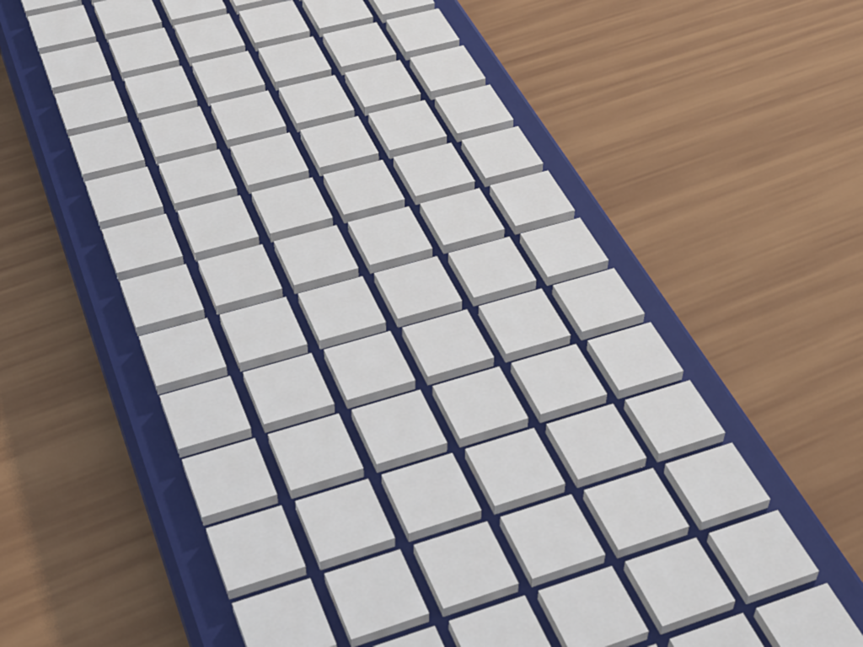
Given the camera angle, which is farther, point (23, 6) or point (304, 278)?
point (23, 6)

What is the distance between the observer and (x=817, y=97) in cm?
42.5

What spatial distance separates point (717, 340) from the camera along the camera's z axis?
359 millimetres

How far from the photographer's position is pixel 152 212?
0.366 m

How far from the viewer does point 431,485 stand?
308 mm

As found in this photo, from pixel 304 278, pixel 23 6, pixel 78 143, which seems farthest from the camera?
pixel 23 6

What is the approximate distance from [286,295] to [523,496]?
8.1cm

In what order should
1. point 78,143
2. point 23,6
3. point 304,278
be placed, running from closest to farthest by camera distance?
point 304,278 < point 78,143 < point 23,6

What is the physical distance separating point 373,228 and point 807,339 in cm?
10.9

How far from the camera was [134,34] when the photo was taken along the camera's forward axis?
0.415 meters

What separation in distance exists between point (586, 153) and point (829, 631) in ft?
0.545

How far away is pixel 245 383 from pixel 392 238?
0.055 metres

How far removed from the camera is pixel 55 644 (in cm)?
30.0

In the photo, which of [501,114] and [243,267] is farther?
[501,114]

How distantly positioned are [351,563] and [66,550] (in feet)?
0.213

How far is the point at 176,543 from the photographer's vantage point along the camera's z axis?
11.84 inches

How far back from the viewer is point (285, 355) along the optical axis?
335 mm

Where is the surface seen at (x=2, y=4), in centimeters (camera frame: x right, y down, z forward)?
(-12.5, -9.3, 43.0)

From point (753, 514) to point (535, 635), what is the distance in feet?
0.185

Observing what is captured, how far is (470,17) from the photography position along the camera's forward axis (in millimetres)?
451

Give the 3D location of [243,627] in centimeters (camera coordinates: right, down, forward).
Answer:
(-3.6, 5.9, 28.4)

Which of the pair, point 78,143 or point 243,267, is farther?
point 78,143

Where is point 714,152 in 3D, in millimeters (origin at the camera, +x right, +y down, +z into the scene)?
(78, -47, 408)
